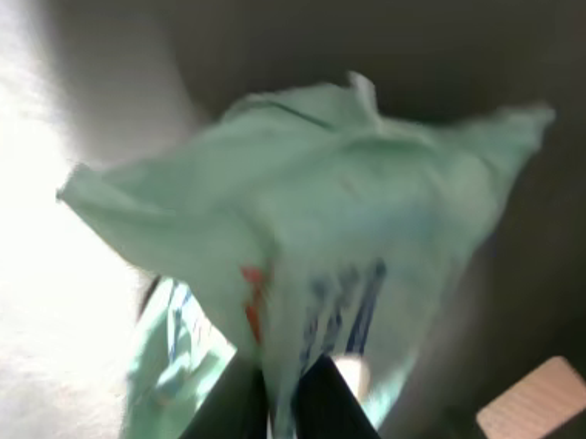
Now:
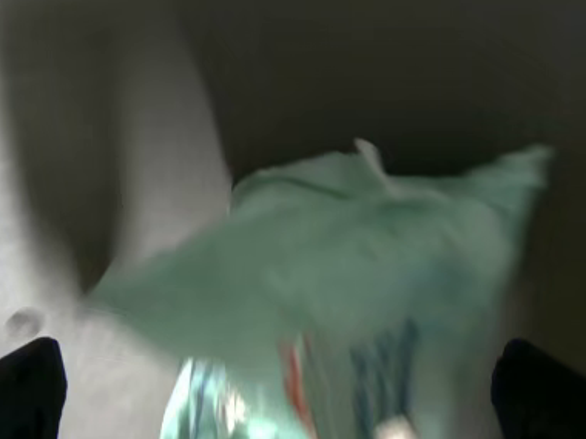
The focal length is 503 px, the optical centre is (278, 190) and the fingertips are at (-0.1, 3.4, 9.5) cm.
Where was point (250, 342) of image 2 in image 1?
[211, 261]
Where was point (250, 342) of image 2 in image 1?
[211, 261]
